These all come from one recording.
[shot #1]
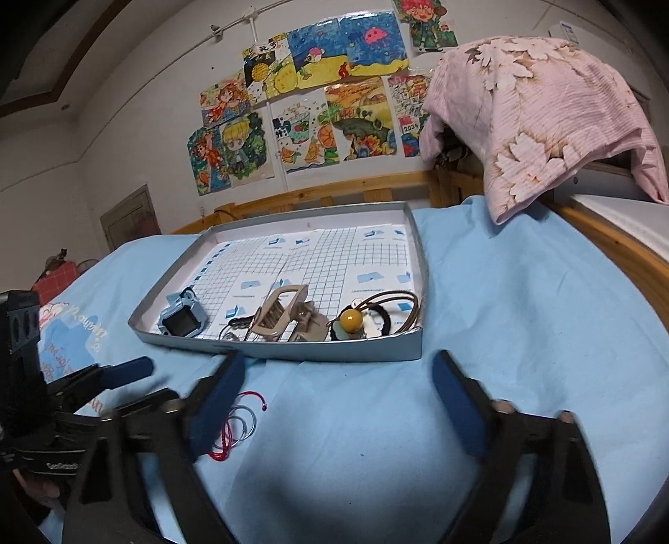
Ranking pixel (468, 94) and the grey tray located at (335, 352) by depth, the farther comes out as pixel (468, 94).
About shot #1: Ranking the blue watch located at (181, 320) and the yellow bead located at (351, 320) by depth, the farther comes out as the blue watch.
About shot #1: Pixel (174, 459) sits 0.044 m from the camera.
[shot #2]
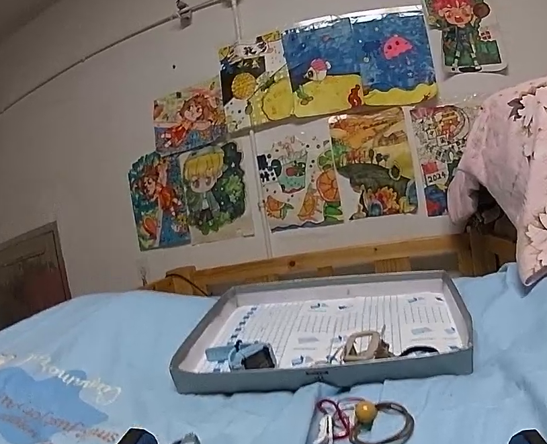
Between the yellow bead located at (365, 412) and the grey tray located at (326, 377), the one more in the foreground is the yellow bead.
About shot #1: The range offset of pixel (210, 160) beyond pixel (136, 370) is 0.979 m.
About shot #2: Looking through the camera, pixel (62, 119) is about 1.727 m away.
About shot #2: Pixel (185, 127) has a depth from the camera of 1.539 m.
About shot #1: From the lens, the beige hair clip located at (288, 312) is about 0.196 m away.
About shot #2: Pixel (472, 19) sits 1.224 m from the camera.
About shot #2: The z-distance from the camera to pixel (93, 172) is 1.677 m.
